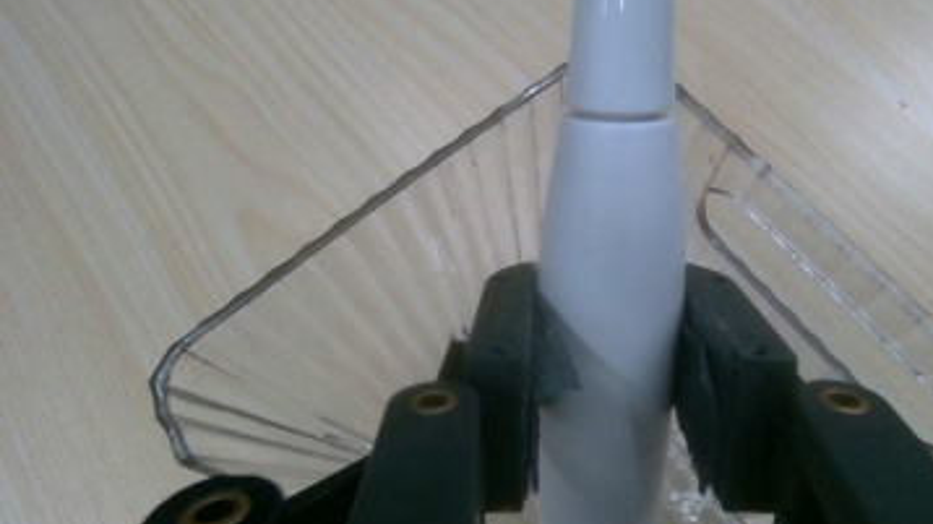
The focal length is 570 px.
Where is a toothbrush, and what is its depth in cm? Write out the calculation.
Pixel: (616, 222)
Endpoints: (540, 270), (683, 271)
Apparent size = √((683 − 540)² + (271 − 270)²) = 143 px
True size ≈ 2.2 cm
Distance from the camera = focal length × true size ÷ apparent size = 570 × 2.2 ÷ 143 = 8.8 cm
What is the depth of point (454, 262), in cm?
20.8
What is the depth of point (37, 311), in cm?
19.6
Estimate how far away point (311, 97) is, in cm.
23.6
